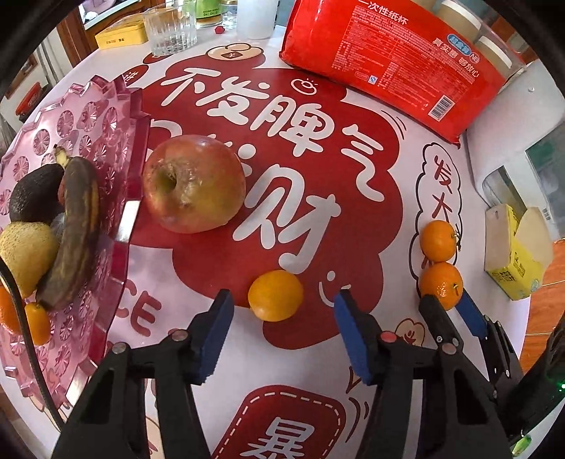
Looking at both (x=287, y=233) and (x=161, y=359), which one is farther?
(x=287, y=233)

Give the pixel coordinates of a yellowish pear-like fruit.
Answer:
(26, 254)

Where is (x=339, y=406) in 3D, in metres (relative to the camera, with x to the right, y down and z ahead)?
(0.048, 0.137, 0.135)

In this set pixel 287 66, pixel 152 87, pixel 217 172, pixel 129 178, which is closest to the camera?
pixel 129 178

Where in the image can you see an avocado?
(34, 194)

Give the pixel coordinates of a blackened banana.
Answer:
(76, 230)

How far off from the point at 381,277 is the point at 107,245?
0.210 metres

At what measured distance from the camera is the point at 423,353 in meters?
0.065

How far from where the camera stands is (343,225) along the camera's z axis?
0.172m

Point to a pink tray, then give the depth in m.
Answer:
[120, 117], 0.107 m

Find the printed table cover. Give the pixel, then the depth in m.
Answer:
(406, 218), 0.185 m

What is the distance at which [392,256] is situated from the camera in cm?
17.3

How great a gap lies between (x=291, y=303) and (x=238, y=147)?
135 millimetres

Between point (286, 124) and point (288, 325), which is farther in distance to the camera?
point (286, 124)

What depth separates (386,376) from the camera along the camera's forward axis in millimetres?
55

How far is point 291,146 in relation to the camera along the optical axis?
18.3cm

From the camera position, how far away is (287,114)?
193mm

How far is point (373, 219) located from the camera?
17.8cm

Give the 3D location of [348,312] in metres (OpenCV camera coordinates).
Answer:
(0.032, 0.035, 0.095)

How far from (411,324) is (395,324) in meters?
0.020

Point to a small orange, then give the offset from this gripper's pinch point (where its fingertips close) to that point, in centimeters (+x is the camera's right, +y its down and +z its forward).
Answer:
(275, 294), offset (-0.3, -0.2, -0.6)

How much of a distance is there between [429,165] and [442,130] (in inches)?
3.10

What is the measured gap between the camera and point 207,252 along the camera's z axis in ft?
0.493
